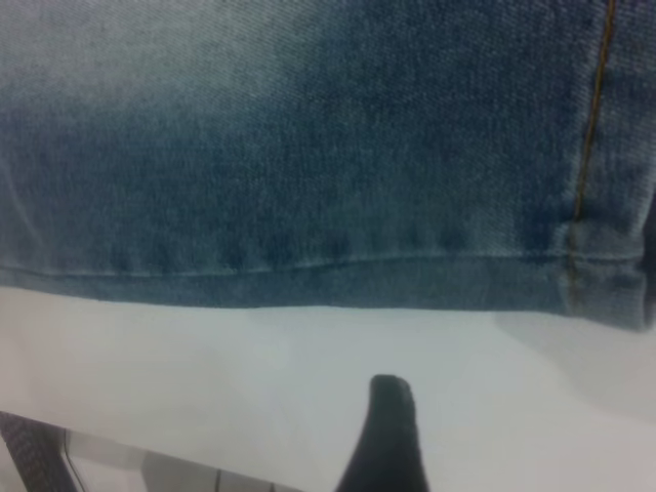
How far away from the viewer does the point at x=286, y=248 sit in cm? Return JSON. Answer: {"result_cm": 19}
closer to camera: the point at x=304, y=91 or the point at x=190, y=250? Return JSON. Answer: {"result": "point at x=304, y=91"}
depth of the point at x=514, y=296
Give it in cm. Return JSON. Answer: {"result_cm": 16}
Based on this photo, what's the distance between the point at x=595, y=396 and the point at x=286, y=248 in cm? Return JSON. Answer: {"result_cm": 9}
